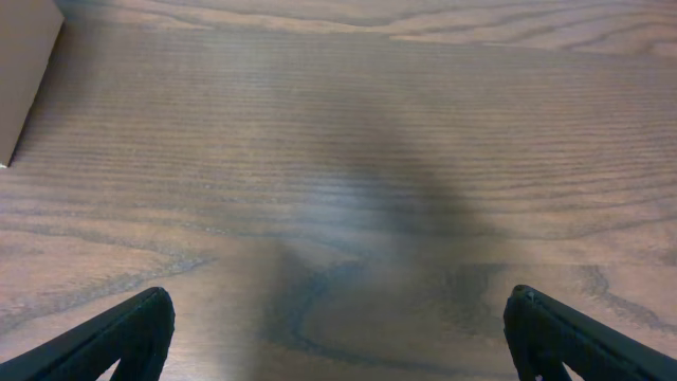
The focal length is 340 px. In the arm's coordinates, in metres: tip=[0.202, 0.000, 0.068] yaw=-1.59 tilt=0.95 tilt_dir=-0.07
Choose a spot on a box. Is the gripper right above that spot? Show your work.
Box: at (32, 19)
Where the gripper would land: (324, 344)
Error right in the picture ≈ -0.195 m
Error up in the picture ≈ 0.186 m
Picture right, in the arm's axes = (cos(yaw), sin(yaw)) = (cos(-1.59), sin(-1.59)) = (-0.019, -1.000)
Picture up, in the arm's axes = (-sin(yaw), cos(yaw)) = (1.000, -0.019)
Move = error right * picture right + error up * picture up = -0.195 * (-0.019, -1.000) + 0.186 * (1.000, -0.019) = (0.190, 0.191) m
New position = tip + move = (0.202, 0.000) + (0.190, 0.191) = (0.392, 0.191) m
Length of the move = sqrt(0.190^2 + 0.191^2) = 0.269 m
Lined up (within 0.02 m)? 0.269 >= 0.02, so no
